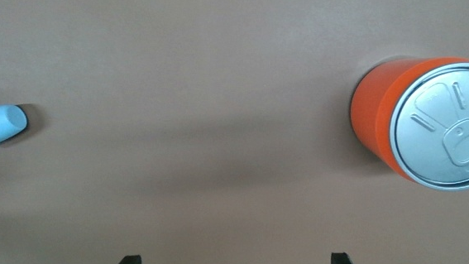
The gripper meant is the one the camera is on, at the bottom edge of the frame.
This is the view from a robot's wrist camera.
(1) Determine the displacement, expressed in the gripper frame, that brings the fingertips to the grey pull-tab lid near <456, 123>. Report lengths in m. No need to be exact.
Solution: right by 0.26; up by 0.05; forward by 0.24
